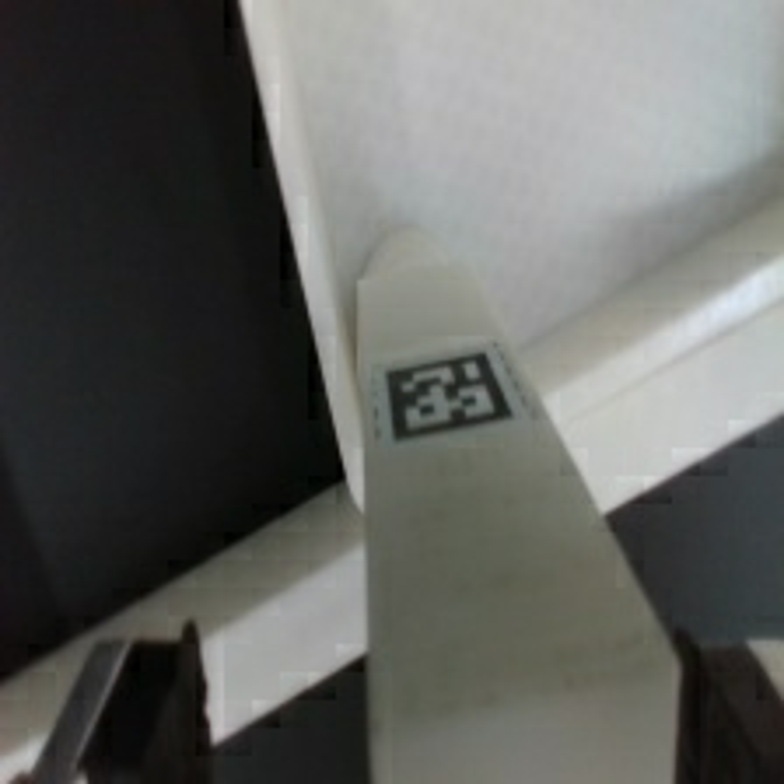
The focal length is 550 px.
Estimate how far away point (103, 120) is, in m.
0.162
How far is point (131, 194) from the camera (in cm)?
16.7
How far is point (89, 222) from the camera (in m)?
0.167
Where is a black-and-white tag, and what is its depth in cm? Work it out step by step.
Location: (446, 390)
Endpoints: (391, 405), (497, 384)
Apparent size = sqrt((497 - 391)**2 + (405 - 384)**2) = 108 px
Real size ~ 1.9 cm
Depth = focal length * real size / apparent size = 550 * 1.9 / 108 = 9.7 cm
